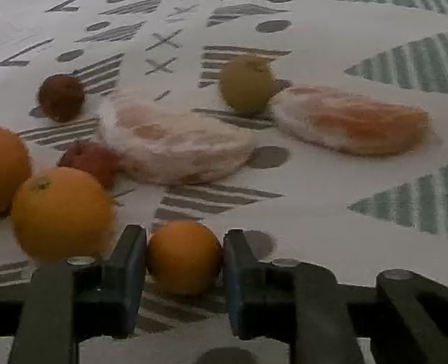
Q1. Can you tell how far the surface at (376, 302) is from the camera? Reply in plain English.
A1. I'd say 9.0 cm.

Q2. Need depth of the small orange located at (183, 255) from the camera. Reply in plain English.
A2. It's about 12.6 cm away.

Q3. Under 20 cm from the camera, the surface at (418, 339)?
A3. yep

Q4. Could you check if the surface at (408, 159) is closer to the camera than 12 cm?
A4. nope

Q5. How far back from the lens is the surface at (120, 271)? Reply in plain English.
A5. Estimated at 10.3 cm.

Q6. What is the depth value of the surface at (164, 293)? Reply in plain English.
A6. I'd say 17.1 cm.

